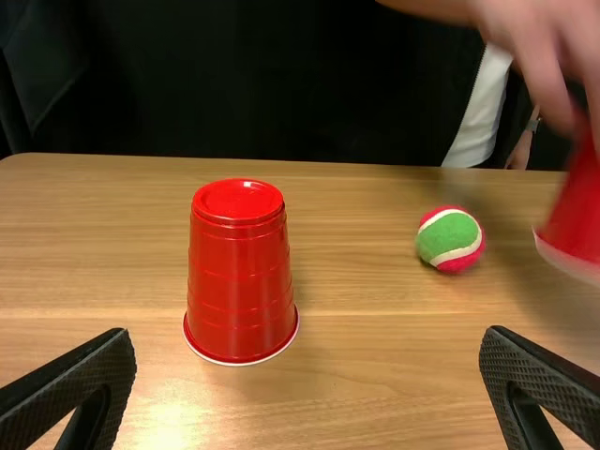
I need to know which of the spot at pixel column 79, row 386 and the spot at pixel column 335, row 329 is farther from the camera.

The spot at pixel column 335, row 329.

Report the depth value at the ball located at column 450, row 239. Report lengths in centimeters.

35.0 centimetres.

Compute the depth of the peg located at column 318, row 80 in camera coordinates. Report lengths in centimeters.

Can't see any peg.

